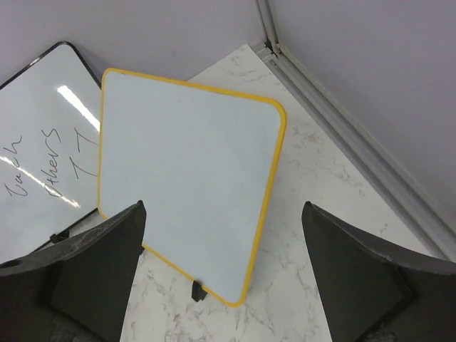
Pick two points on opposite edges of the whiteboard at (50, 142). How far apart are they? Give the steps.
True span ≈ 36.0 cm
Endpoints: (50, 48), (50, 235)
Span in pixels = 235 − 48 = 187 px
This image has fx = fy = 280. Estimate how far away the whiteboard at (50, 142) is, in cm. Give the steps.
Depth = focal length × true span ÷ span in pixels = 280 × 36.0 ÷ 187 = 53.9 cm
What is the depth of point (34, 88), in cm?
52.2
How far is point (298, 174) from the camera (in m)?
0.458
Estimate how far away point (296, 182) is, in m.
0.453
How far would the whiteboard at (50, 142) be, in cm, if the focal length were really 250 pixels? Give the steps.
Depth = focal length × true span ÷ span in pixels = 250 × 36.0 ÷ 187 = 48.1 cm
